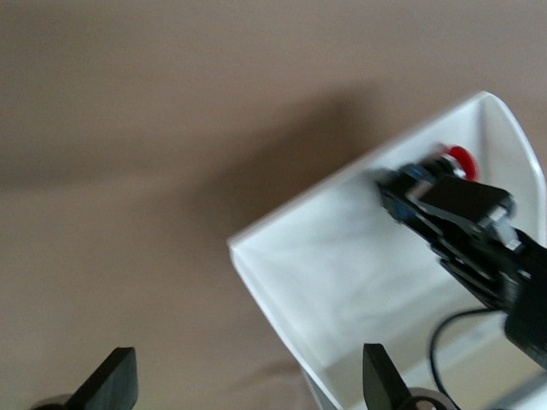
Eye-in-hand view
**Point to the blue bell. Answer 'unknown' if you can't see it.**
unknown

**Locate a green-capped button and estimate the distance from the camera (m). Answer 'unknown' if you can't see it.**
unknown

**From the camera, how far is the point at (241, 208)? Answer in m.**
0.481 m

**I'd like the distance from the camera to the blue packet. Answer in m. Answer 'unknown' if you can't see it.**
unknown

**Where in the image can you see the red cap? Answer 'unknown' if you can't see it.**
(459, 160)

